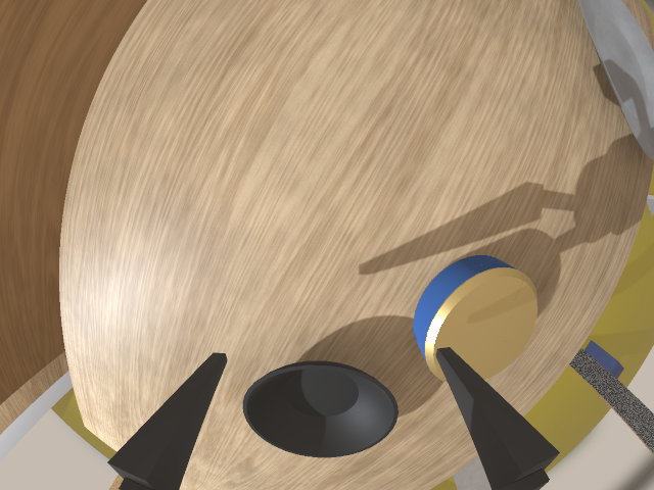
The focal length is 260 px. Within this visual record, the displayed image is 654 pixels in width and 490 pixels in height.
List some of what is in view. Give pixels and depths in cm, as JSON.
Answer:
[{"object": "bowl", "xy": [320, 408], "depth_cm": 18.3}, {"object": "can", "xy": [476, 314], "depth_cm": 12.6}]

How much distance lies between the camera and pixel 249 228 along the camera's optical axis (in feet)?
0.503

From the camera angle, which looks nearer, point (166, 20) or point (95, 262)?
point (166, 20)

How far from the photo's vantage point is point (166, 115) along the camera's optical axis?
0.137 meters

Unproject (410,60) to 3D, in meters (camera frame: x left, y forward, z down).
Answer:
(-0.051, 0.126, -0.112)

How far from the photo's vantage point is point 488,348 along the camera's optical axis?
0.131 metres

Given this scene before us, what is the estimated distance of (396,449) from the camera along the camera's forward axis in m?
0.204

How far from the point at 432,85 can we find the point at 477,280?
0.386ft

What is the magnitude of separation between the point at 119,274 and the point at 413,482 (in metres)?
0.406

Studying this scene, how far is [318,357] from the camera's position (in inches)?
6.86

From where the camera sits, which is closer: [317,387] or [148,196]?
[148,196]

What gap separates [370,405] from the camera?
0.564 feet

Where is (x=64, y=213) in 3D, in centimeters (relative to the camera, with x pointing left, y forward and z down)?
(24.4, 15.4, -2.9)

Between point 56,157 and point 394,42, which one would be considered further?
point 56,157

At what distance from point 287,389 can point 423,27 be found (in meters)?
0.275

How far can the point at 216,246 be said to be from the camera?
0.514 feet

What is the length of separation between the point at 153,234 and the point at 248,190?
8.0cm

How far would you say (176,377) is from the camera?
0.187m
